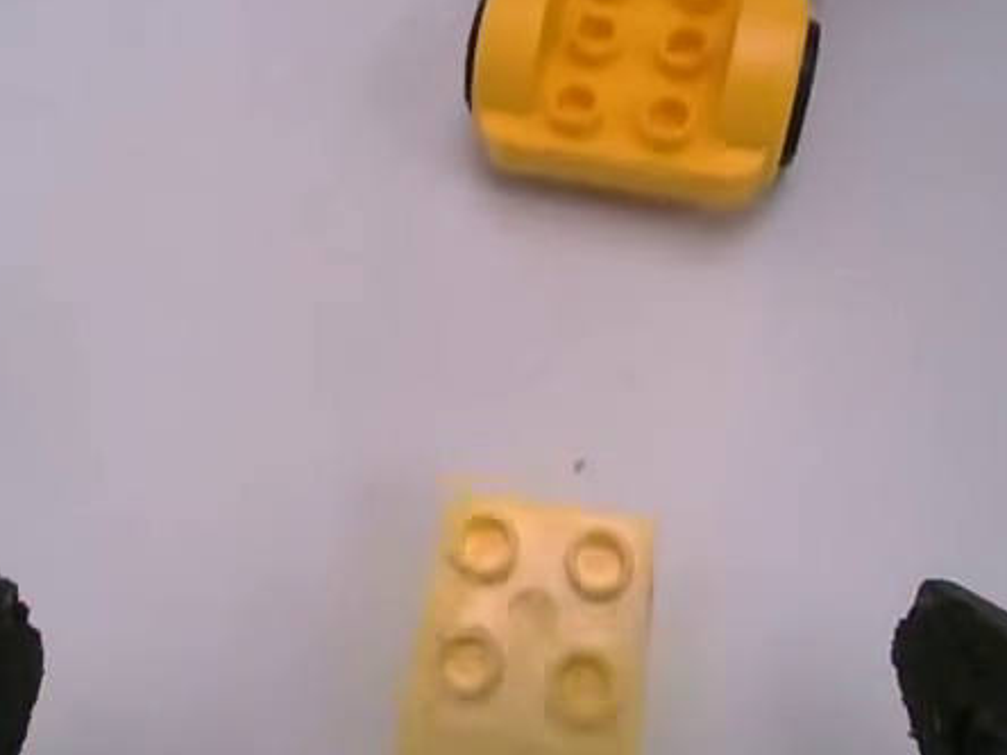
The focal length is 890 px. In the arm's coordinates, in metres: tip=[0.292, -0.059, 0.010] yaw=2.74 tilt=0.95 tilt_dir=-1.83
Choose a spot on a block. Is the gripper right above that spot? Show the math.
Block: pixel (529, 663)
Spot straight below the gripper: (503, 659)
Gap right in the image ≈ 0.003 m
Gap up in the image ≈ 0.000 m
Image right, in the arm's axes = (cos(yaw), sin(yaw)) = (cos(2.74), sin(2.74)) = (-0.920, 0.391)
Image up, in the arm's axes = (-sin(yaw), cos(yaw)) = (-0.391, -0.920)
Move = gap right × image right + gap up × image up = 0.003 × (-0.920, 0.391) + 0.000 × (-0.391, -0.920) = (-0.003, 0.001) m
New position = tip + move = (0.292, -0.059) + (-0.003, 0.001) = (0.289, -0.058) m
Distance to move = √((-0.003)² + 0.001²) = 0.003 m
Lined up (within 0.02 m)? 0.003 < 0.02, so yes
